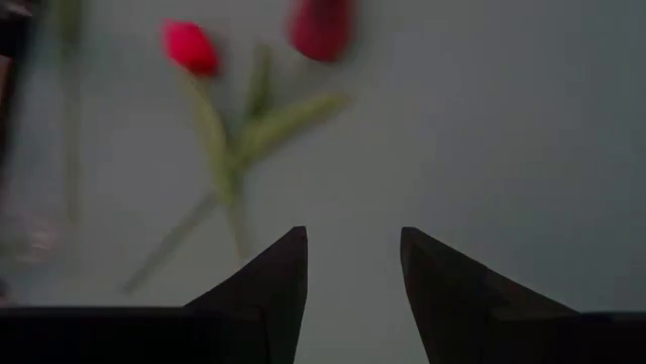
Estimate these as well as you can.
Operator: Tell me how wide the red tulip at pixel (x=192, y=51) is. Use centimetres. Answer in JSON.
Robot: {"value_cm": 3.4}
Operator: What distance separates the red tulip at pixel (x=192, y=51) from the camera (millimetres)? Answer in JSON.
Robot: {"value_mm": 234}
